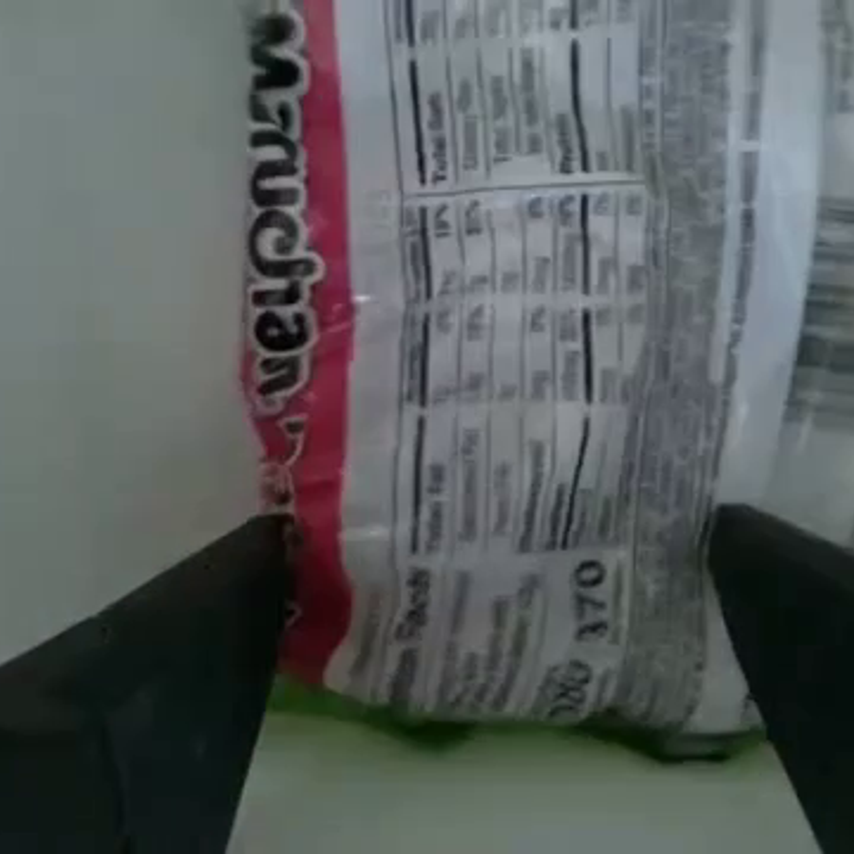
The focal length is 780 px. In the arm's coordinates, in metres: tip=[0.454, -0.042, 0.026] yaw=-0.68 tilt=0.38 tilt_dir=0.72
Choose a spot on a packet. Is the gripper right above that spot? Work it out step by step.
Packet: at (596, 357)
Spot straight below the gripper: (493, 557)
Offset right in the image ≈ 0.014 m
Offset up in the image ≈ 0.028 m
Image right, in the arm's axes = (cos(yaw), sin(yaw)) = (cos(-0.68), sin(-0.68)) = (0.778, -0.629)
Image up, in the arm's axes = (-sin(yaw), cos(yaw)) = (0.629, 0.778)
Move = offset right · image right + offset up · image up = 0.014 · (0.778, -0.629) + 0.028 · (0.629, 0.778) = (0.029, 0.013) m
New position = tip + move = (0.454, -0.042) + (0.029, 0.013) = (0.483, -0.029) m
Distance to move = √(0.029² + 0.013²) = 0.032 m
Lined up (within 0.02 m)? 0.032 ≥ 0.02, so no
